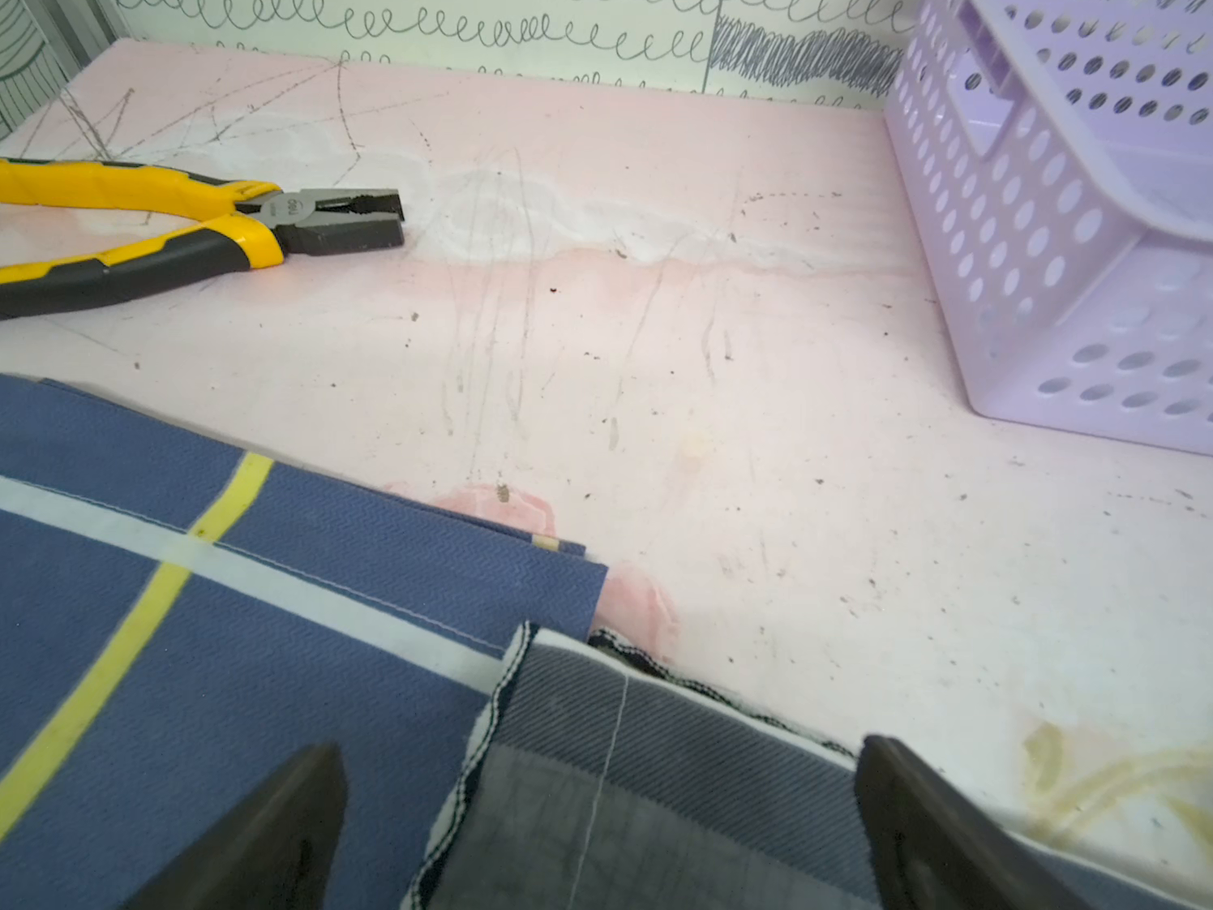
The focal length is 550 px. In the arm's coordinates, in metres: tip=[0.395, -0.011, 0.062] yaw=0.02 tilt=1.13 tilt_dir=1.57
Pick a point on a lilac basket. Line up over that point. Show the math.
Lilac basket: pixel (1142, 146)
Going straight down, the gripper lands at: (597, 796)
Offset right in the image ~ 0.316 m
Offset up in the image ~ 0.309 m
Image right, in the arm's axes = (cos(yaw), sin(yaw)) = (cos(0.02), sin(0.02)) = (1.000, 0.020)
Image up, in the arm's axes = (-sin(yaw), cos(yaw)) = (-0.020, 1.000)
Move = offset right * image right + offset up * image up = 0.316 * (1.000, 0.020) + 0.309 * (-0.020, 1.000) = (0.310, 0.315) m
Target = tip + move = (0.395, -0.011) + (0.310, 0.315) = (0.705, 0.304) m
Distance to move = sqrt(0.310**2 + 0.315**2) = 0.442 m
Lined up to begin with (within 0.02 m)? 0.442 >= 0.02, so no
